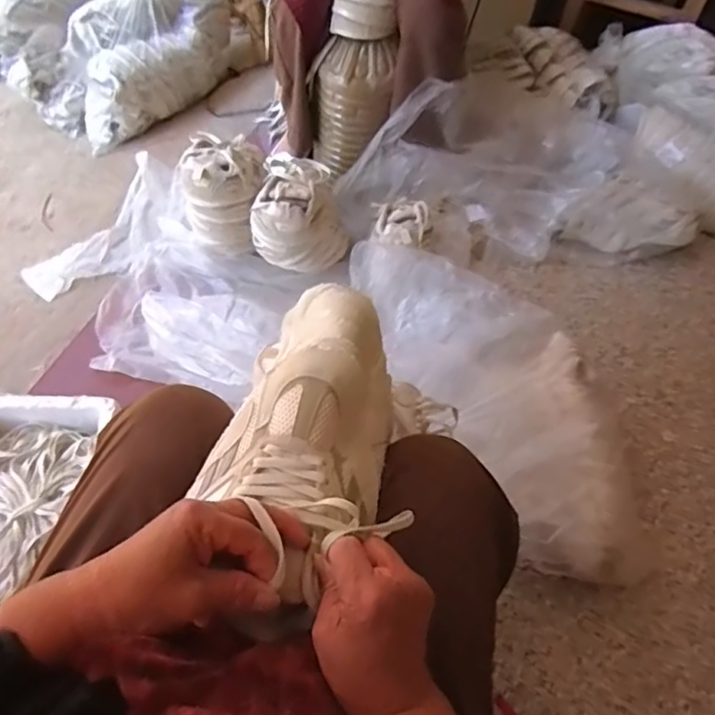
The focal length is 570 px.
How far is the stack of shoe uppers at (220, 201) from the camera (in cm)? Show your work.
Endpoints: (217, 136), (218, 252)
Actual size ≈ 22.1 cm
Apparent size = √((218 − 217)² + (252 − 136)²) = 116 px
Depth = focal length × actual size ÷ apparent size = 570 × 22.1 ÷ 116 = 108.6 cm
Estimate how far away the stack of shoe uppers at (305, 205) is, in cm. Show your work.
Endpoints: (300, 158), (300, 272)
Actual size ≈ 21.3 cm
Apparent size = 272 − 158 = 114 px
Depth = focal length × actual size ÷ apparent size = 570 × 21.3 ÷ 114 = 106.5 cm
